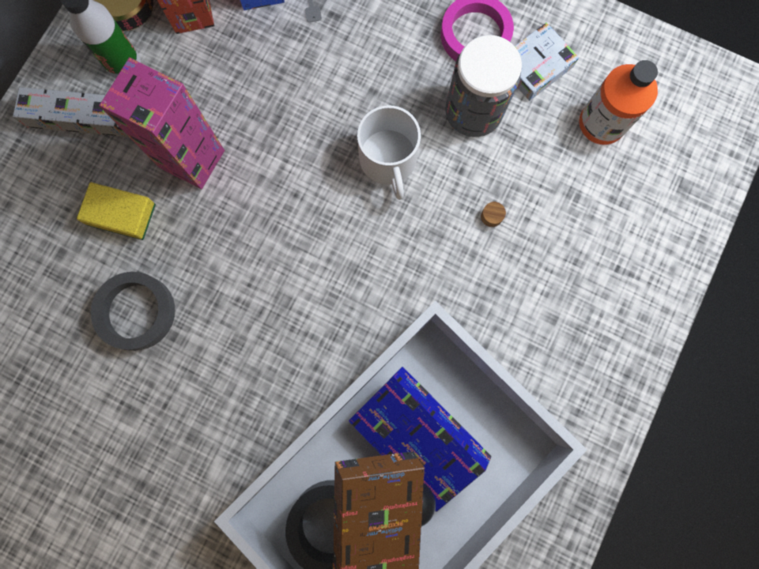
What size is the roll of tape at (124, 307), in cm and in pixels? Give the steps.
Physical size ≈ 11.2 cm
Edge pixels: (96, 293), (168, 329)
Size in pixels = sqrt((168 - 96)^2 + (329 - 293)^2) = 80 px
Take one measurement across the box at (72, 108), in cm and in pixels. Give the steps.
Physical size ≈ 5.5 cm
Edge pixels: (70, 131), (74, 92)
Size in pixels = sqrt((74 - 70)^2 + (131 - 92)^2) = 39 px
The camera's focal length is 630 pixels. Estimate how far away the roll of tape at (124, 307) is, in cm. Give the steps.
Distance = focal length * physical size / size in pixels = 630 * 11.2 / 80 = 88.2 cm
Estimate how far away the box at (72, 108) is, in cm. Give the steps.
Distance = focal length * physical size / size in pixels = 630 * 5.5 / 39 = 88.8 cm
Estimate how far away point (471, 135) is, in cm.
90.3
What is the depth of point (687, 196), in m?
0.90
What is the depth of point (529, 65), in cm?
90.3
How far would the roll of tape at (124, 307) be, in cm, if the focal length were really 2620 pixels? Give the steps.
Distance = focal length * physical size / size in pixels = 2620 * 11.2 / 80 = 366.8 cm
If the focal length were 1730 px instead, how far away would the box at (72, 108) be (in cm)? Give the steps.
Distance = focal length * physical size / size in pixels = 1730 * 5.5 / 39 = 244.0 cm
